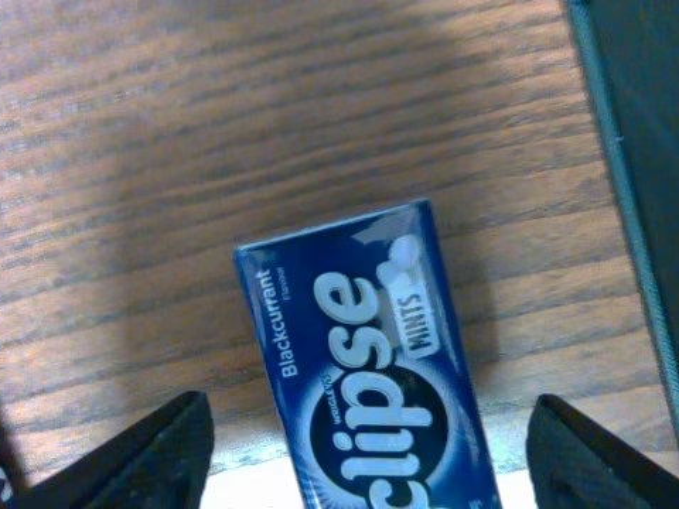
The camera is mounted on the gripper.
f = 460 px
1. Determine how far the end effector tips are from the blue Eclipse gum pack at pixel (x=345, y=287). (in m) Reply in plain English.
Distance from the fingertips to the blue Eclipse gum pack at pixel (x=345, y=287): 0.030m.
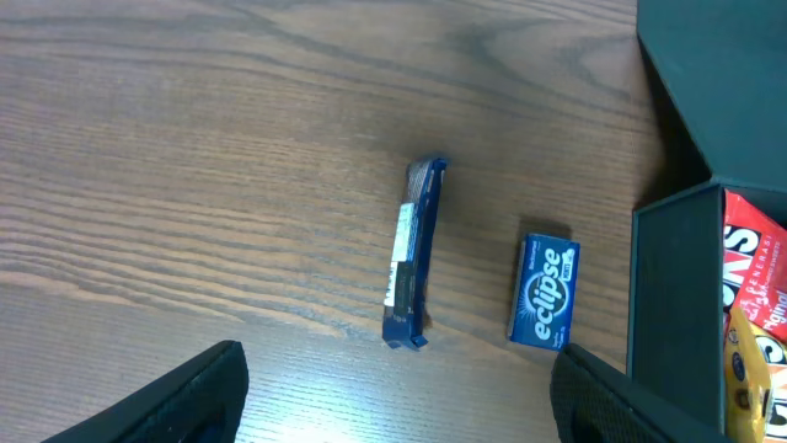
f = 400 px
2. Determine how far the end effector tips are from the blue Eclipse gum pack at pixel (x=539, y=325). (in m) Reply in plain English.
Distance from the fingertips to the blue Eclipse gum pack at pixel (x=539, y=325): 0.203m.
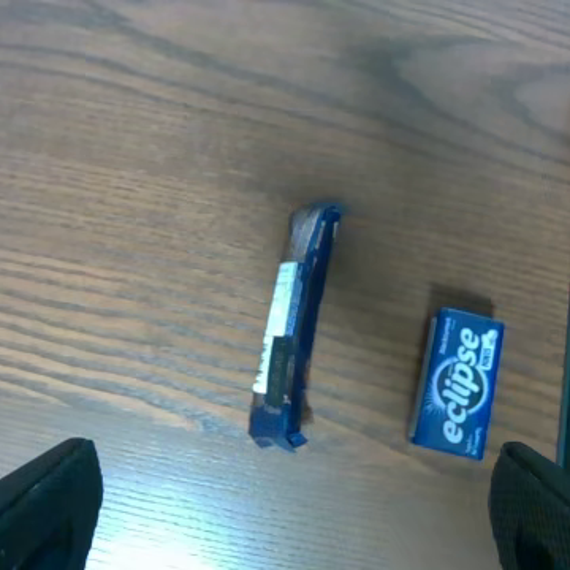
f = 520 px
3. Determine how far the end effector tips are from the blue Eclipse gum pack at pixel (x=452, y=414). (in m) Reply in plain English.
Distance from the fingertips to the blue Eclipse gum pack at pixel (x=452, y=414): 0.202m.
